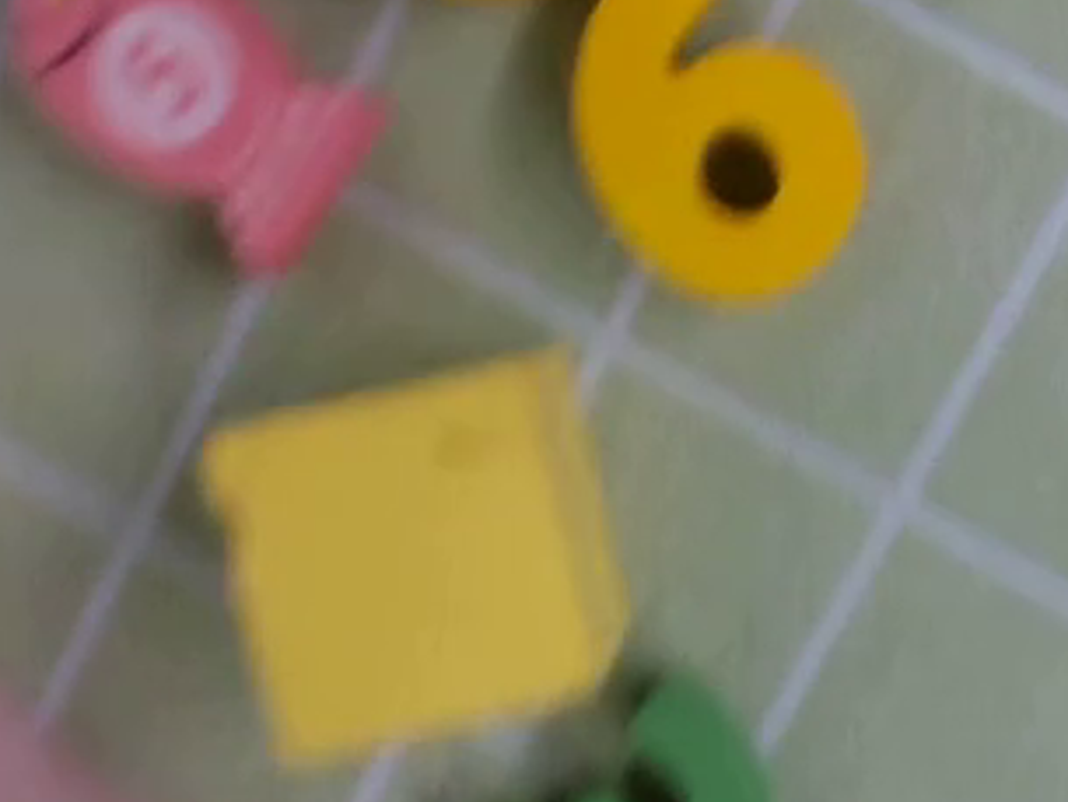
Q1. From the yellow cube at (421, 548) to the pink fish at (166, 85): what is the 3D move in camera-relative left/right, up/down and forward/back?
a: 30 mm right, 51 mm up, 17 mm forward
b: 30 mm right, 51 mm down, 17 mm forward
c: 30 mm left, 51 mm down, 17 mm forward
d: 30 mm left, 51 mm up, 17 mm forward
A1. d: 30 mm left, 51 mm up, 17 mm forward

Q2. Does the yellow cube at (421, 548) have a width above 30 mm?
a: Yes
b: No
A2. a: Yes

